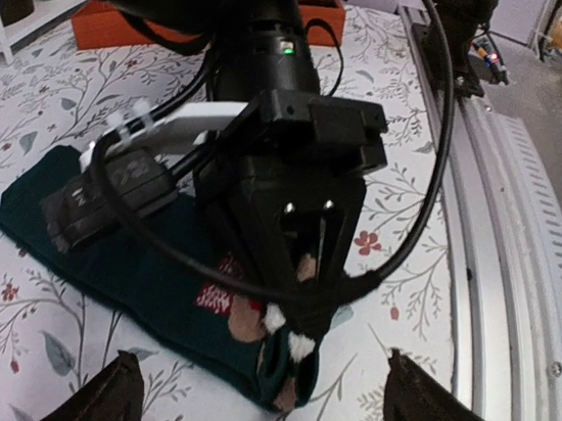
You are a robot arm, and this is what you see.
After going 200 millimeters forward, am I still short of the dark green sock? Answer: No.
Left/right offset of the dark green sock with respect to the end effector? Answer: For the dark green sock: 75 millimeters left.
